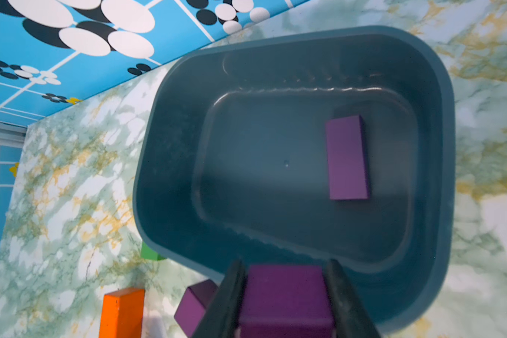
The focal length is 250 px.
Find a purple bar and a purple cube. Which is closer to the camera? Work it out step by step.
Purple bar: pixel (345, 161), depth ~ 19.0 cm
Purple cube: pixel (286, 321), depth ~ 6.9 cm
Depths: 6.9 < 19.0
Closer to the camera: purple cube
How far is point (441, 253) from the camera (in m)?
0.115
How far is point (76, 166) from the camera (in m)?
0.402
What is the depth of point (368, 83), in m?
0.204
